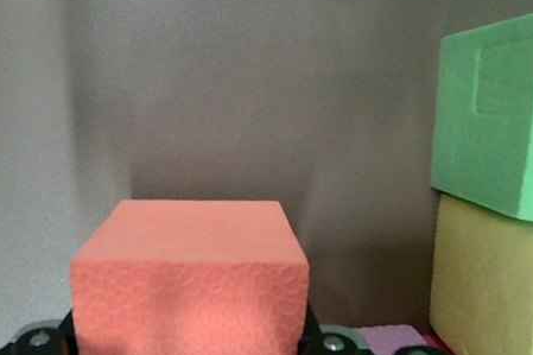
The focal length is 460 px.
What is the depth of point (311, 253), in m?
0.19
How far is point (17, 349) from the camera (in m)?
0.11
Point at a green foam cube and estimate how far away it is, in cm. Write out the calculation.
Location: (524, 116)
Opposite edges: (516, 17), (516, 219)
Size in pixels = 219 - 17 = 202 px
Actual size ≈ 5.9 cm
Depth = focal length * actual size / size in pixels = 460 * 5.9 / 202 = 13.4 cm
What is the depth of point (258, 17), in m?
0.18
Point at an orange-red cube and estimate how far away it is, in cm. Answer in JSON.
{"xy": [188, 312], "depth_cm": 11.5}
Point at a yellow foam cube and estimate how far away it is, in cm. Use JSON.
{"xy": [519, 305], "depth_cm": 13.8}
